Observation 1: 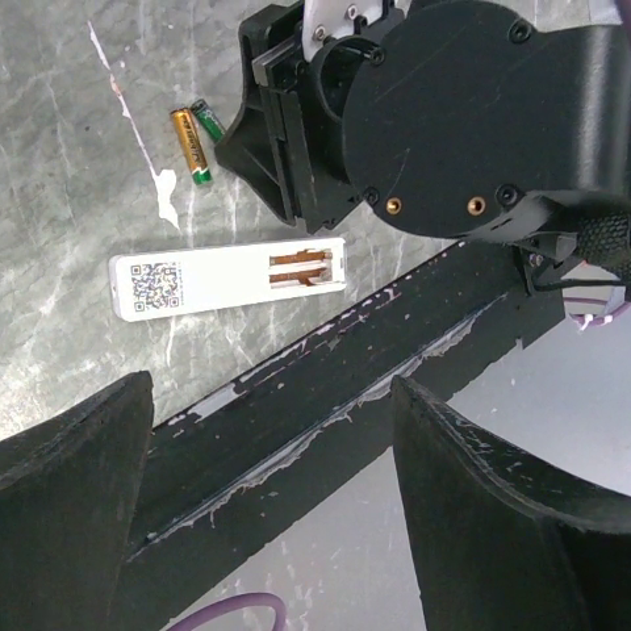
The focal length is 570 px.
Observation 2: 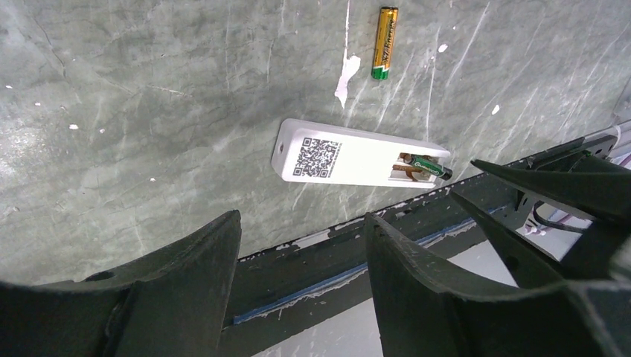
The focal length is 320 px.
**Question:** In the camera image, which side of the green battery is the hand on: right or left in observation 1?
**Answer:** right

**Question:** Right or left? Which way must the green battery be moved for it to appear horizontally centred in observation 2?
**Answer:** left

